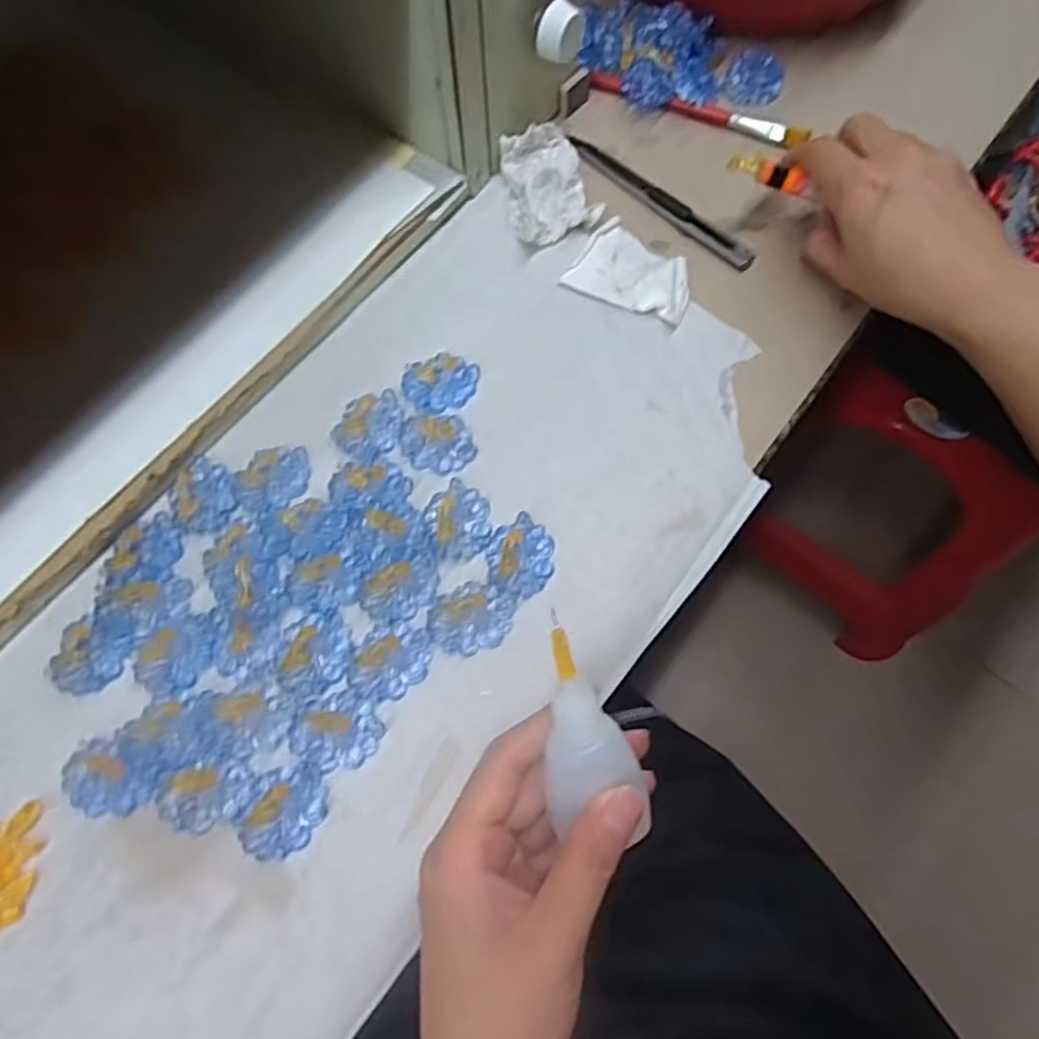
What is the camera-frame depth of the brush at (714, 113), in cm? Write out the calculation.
Edge pixels: (589, 82), (805, 141)
True span across the view ≈ 13.4 cm
Apparent span = √((805 - 589)² + (141 - 82)²) = 224 px
Focal length ≈ 700 px
Depth = focal length · true span / apparent span = 700 · 13.4 / 224 = 41.9 cm
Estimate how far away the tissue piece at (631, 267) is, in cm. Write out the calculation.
Edge pixels: (583, 252), (689, 301)
True span across the view ≈ 6.2 cm
Apparent span = √((689 - 583)² + (301 - 252)²) = 117 px
Depth = focal length · true span / apparent span = 700 · 6.2 / 117 = 37.1 cm
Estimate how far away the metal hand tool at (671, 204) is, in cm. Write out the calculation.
Edge pixels: (566, 136), (751, 264)
True span across the view ≈ 12.7 cm
Apparent span = √((751 - 566)² + (264 - 136)²) = 225 px
Depth = focal length · true span / apparent span = 700 · 12.7 / 225 = 39.5 cm
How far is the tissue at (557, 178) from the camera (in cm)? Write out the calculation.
Edge pixels: (515, 134), (557, 242)
True span across the view ≈ 6.4 cm
Apparent span = √((557 - 515)² + (242 - 134)²) = 116 px
Depth = focal length · true span / apparent span = 700 · 6.4 / 116 = 38.6 cm
